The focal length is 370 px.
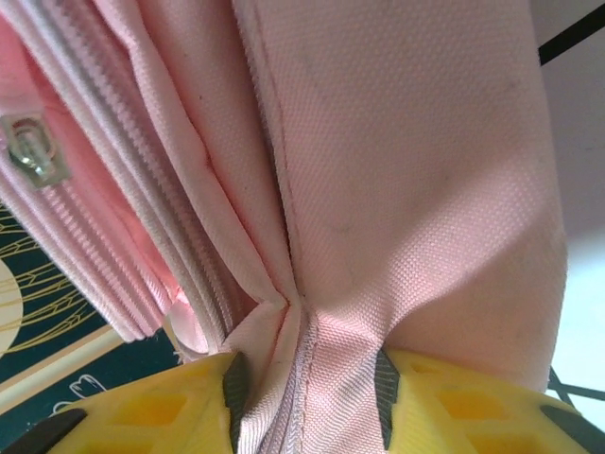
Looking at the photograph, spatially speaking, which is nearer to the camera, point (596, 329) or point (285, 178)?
point (285, 178)

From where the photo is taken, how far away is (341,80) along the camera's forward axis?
0.065 meters

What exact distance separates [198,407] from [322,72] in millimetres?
61

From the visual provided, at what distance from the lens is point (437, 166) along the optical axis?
0.231ft

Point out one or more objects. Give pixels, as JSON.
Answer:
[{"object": "metal zipper slider", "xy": [28, 156]}]

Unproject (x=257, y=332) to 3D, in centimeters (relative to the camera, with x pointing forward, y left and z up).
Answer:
(8.8, 1.1, -2.4)

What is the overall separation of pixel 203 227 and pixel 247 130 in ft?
0.081

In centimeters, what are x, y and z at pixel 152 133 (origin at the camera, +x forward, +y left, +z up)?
(7.9, 3.2, 2.1)

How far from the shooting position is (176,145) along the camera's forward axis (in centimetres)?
7.7

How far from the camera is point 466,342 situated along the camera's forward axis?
0.085m

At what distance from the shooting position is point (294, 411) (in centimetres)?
9.5

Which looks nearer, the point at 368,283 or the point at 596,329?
the point at 368,283

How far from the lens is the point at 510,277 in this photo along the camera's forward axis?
3.01 inches

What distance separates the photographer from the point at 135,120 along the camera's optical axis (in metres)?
0.077

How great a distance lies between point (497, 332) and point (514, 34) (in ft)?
0.198

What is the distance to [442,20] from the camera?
5.8cm
